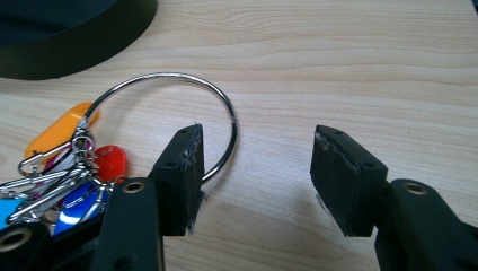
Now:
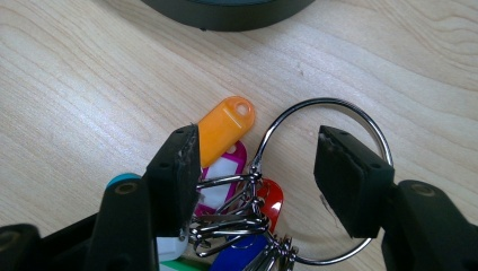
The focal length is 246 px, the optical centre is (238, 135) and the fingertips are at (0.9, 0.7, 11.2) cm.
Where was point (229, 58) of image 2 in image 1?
[78, 86]
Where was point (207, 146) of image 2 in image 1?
[49, 140]
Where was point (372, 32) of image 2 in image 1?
[183, 38]
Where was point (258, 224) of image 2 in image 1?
[82, 170]
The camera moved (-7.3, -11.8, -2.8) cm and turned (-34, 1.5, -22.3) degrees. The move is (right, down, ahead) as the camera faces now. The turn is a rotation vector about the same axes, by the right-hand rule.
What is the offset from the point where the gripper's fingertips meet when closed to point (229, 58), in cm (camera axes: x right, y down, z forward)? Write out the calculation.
Match in image 1: (78, 86)
Lens distortion: small
Without the rotation = (78, 86) rotated by (34, -1.5, 22.3) degrees = (66, -224)
Disparity in y = -224 - 58 = -282 px
Pixels from centre = -224 - 135 = -359 px
Depth = (focal length × move down - pixels from centre × move ahead) / disparity = (246 × (-11.8) - (-359) × (-2.8)) / (-282) = (-2902.8 - 1005.2) / (-282) = -3908 / (-282) = 13.9 cm
Right of the camera = (x - centre x) × depth / focal length = (229 - 238) × 13.9 / 246 = -0.5 cm
Down from the camera = (y - centre y) × depth / focal length = (58 - 135) × 13.9 / 246 = -4.4 cm
From the fingertips = (right, down, depth) - fingertips = (-0.5, -4.4, 13.9) - (0.9, 0.7, 11.2) = (-1.4, -5.1, 2.7) cm
If I closed now, would that point be between the fingertips? no
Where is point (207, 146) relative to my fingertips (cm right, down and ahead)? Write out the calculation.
Match in image 1: (49, 140)
Lens distortion: small
Without the rotation = (49, 140) rotated by (34, -1.5, 22.3) degrees = (27, -133)
Disparity in y = -133 - 146 = -279 px
Pixels from centre = -133 - 135 = -268 px
Depth = (focal length × move down - pixels from centre × move ahead) / disparity = (246 × (-11.8) - (-268) × (-2.8)) / (-279) = (-2902.8 - 750.4) / (-279) = -3653.2 / (-279) = 13.1 cm
Right of the camera = (x - centre x) × depth / focal length = (207 - 238) × 13.1 / 246 = -1.7 cm
Down from the camera = (y - centre y) × depth / focal length = (146 - 135) × 13.1 / 246 = 0.6 cm
From the fingertips = (right, down, depth) - fingertips = (-1.7, 0.6, 13.1) - (0.9, 0.7, 11.2) = (-2.6, -0.1, 1.9) cm
If I closed now, would that point be between the fingertips? no
